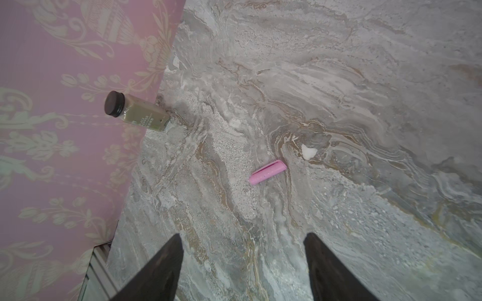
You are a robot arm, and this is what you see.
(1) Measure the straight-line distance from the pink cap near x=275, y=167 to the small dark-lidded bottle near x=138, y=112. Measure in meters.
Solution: They're about 0.274m apart.
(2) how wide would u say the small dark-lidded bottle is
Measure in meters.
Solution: Just about 0.048m.
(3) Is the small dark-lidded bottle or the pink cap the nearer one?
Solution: The pink cap, by the look of it.
